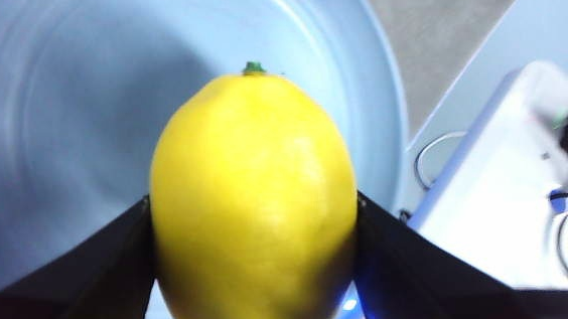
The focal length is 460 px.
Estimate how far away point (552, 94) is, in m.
0.406
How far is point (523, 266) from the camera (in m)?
0.357
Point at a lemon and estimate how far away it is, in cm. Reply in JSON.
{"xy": [254, 209], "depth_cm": 9.9}
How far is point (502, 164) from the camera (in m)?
0.373
